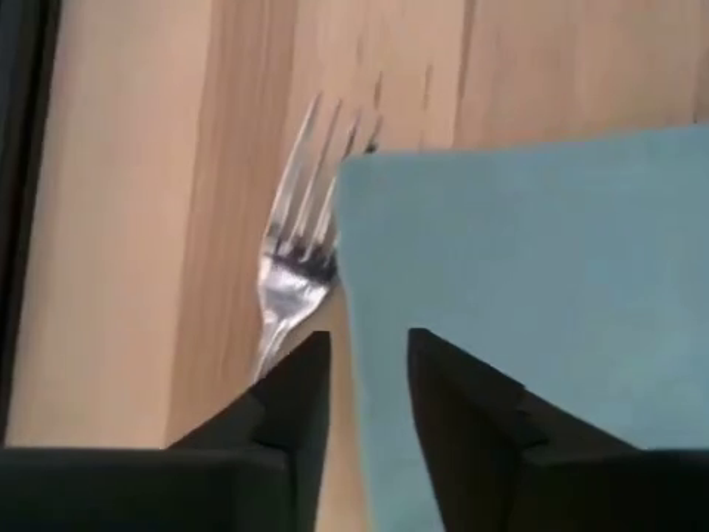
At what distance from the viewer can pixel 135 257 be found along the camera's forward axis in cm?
15.5

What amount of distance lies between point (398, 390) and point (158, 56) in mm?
139

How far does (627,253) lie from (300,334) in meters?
0.116

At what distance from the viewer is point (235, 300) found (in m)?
0.157

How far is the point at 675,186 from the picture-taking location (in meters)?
0.174

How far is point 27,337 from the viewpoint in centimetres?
15.0

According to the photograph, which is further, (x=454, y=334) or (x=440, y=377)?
(x=454, y=334)

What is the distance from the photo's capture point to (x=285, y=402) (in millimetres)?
69

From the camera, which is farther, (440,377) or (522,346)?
(522,346)

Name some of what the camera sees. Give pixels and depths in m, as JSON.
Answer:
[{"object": "fork", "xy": [293, 251], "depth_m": 0.159}]

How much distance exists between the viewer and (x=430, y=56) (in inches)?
6.64

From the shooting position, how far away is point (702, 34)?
179 millimetres

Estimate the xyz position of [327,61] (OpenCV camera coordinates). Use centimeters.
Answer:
(-1.0, -7.1, 16.5)

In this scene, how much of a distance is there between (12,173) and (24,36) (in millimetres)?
45

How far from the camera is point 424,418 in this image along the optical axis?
9.5 centimetres

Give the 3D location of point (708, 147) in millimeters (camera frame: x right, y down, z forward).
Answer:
(125, -42, 176)

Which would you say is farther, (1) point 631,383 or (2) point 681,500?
(1) point 631,383

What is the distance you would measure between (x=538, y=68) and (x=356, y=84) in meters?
0.065
